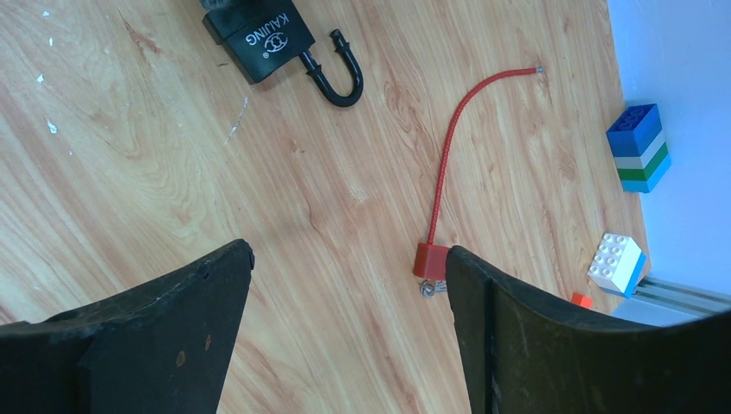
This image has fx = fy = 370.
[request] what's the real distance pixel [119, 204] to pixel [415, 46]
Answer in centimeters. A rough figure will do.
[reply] About 26 centimeters
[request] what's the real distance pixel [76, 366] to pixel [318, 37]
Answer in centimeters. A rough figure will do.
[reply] About 26 centimeters
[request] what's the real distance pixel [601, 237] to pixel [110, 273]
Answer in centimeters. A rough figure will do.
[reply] About 55 centimeters
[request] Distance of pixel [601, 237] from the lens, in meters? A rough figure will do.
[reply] About 0.50 meters
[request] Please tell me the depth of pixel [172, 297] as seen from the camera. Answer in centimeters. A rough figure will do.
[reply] About 9 centimeters
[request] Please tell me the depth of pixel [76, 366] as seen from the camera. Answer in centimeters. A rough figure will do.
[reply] About 6 centimeters
